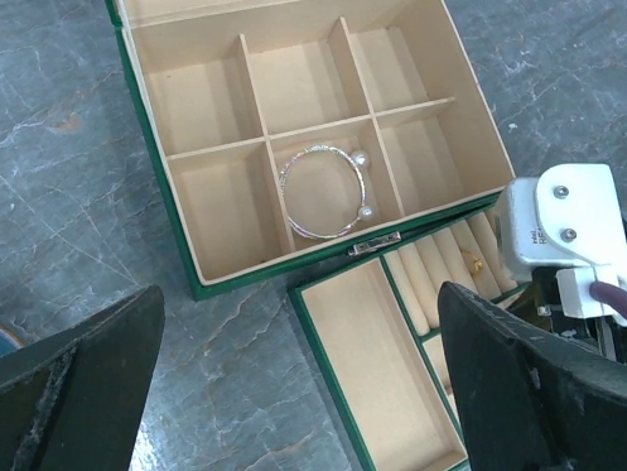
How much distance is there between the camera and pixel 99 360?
0.102 meters

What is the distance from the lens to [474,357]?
0.119m

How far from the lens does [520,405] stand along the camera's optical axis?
94 millimetres

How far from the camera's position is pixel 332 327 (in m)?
0.347

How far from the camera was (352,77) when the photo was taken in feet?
1.200

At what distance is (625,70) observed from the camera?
1.550 feet

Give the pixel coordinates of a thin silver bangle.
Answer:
(329, 192)

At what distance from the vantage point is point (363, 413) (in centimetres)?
34.0

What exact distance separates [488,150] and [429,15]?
112 mm

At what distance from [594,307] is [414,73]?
0.870 feet

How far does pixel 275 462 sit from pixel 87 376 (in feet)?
0.851

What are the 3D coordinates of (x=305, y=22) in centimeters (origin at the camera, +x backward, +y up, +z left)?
(-35.7, 15.5, 0.6)

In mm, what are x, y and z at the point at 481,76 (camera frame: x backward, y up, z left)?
(-429, 138, -145)

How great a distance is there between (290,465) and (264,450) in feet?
0.068

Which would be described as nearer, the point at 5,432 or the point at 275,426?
the point at 5,432

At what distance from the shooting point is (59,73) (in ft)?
1.117

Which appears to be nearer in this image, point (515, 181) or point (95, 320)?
point (95, 320)

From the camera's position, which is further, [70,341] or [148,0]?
[148,0]
